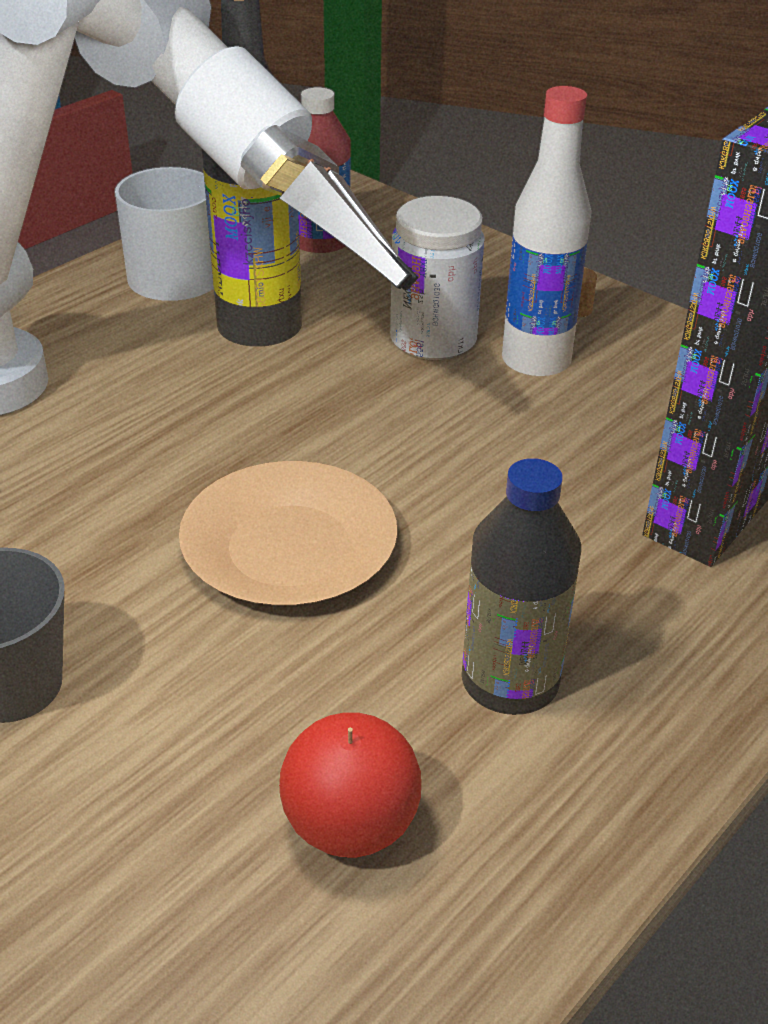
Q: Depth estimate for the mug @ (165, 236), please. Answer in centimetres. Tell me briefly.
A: Around 107.3 cm.
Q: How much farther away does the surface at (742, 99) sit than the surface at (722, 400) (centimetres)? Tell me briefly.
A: By about 281.0 cm.
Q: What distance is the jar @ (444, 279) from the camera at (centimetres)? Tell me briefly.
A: Somewhere near 98.8 cm.
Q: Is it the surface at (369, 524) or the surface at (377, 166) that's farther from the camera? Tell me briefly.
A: That would be the surface at (377, 166).
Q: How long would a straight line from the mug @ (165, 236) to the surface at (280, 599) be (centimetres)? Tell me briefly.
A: It's about 42.7 cm.
